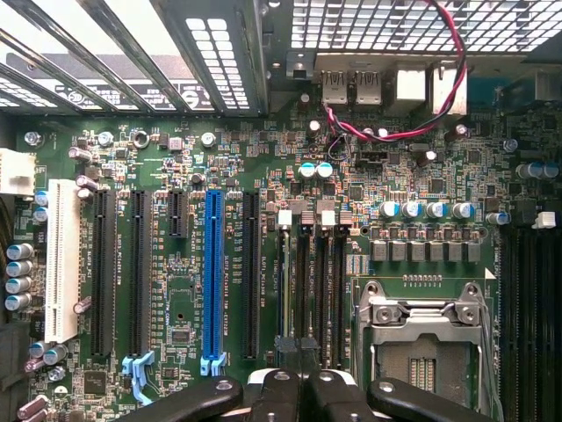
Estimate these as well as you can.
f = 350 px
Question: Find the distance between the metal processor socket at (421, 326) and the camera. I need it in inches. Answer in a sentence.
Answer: I'd estimate 7.3 inches.

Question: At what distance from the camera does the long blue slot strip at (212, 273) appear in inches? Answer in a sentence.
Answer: It's roughly 7.3 inches from the lens.

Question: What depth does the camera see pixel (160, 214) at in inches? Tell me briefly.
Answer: About 7.7 inches.

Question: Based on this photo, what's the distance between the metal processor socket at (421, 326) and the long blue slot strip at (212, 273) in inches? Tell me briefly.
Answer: Best guess: 4.6 inches.

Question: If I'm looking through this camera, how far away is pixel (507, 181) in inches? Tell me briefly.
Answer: Close to 7.7 inches.

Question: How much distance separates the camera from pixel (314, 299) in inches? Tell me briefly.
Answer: Somewhere near 7.6 inches.

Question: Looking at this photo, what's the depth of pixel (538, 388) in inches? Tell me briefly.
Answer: Approximately 7.5 inches.

